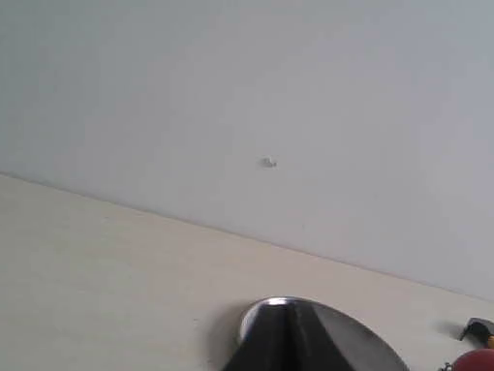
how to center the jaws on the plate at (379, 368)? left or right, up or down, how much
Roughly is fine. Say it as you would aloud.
ten centimetres right, twenty-eight centimetres down
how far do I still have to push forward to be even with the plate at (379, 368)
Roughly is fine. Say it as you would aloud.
thirty-four centimetres
